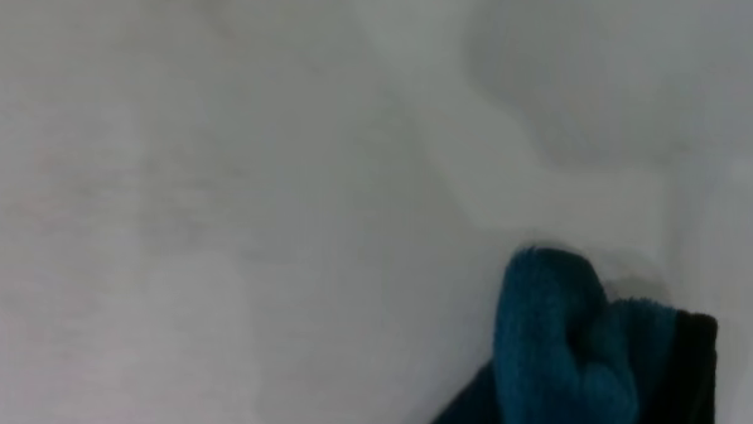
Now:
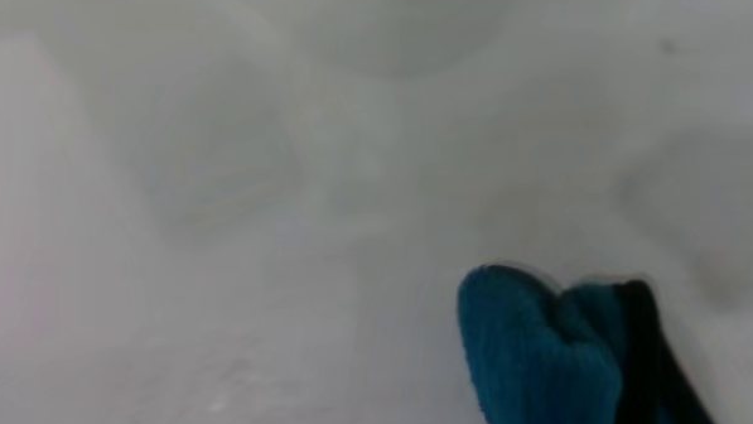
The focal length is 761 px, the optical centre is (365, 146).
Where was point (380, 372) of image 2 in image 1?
out of view
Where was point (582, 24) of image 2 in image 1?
out of view
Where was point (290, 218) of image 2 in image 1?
out of view
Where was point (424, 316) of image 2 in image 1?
out of view
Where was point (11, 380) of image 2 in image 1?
out of view
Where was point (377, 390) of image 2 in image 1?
out of view
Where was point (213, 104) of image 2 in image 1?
out of view
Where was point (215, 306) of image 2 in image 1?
out of view
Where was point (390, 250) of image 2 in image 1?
out of view
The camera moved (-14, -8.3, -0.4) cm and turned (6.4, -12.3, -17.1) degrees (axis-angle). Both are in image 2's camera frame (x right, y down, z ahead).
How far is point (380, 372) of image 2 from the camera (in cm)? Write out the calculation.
Same point in image 1: out of view, so can't triangulate
Depth by eye ~ 21.8 cm
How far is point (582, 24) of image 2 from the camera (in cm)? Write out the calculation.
Same point in image 1: out of view, so can't triangulate
Depth by eye ~ 22.0 cm
